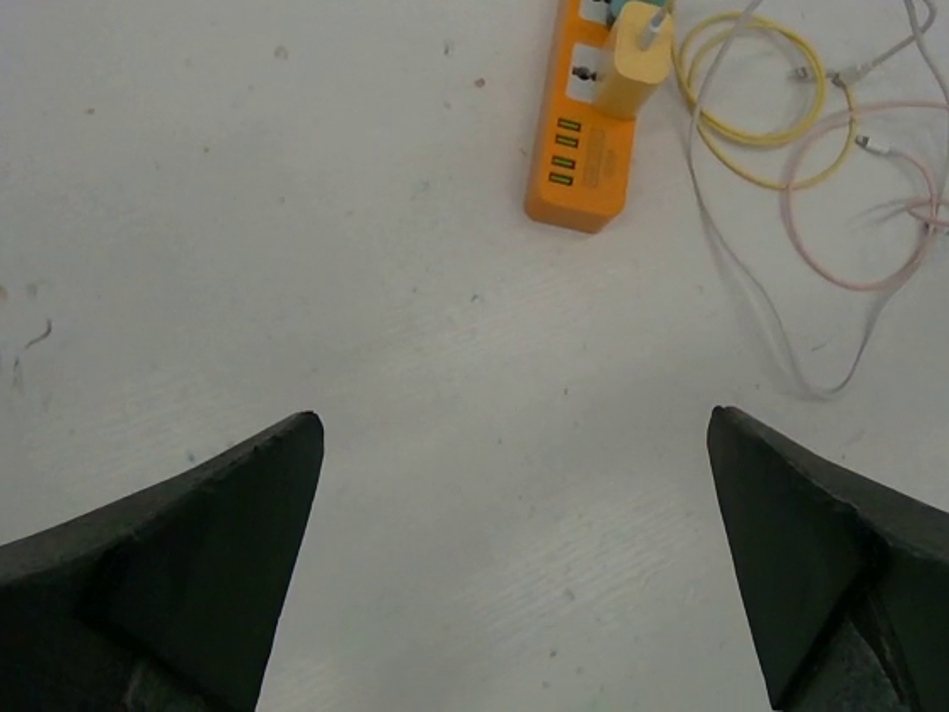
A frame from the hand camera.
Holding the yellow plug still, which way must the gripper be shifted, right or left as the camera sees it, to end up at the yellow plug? right
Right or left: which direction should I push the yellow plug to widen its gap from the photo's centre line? right
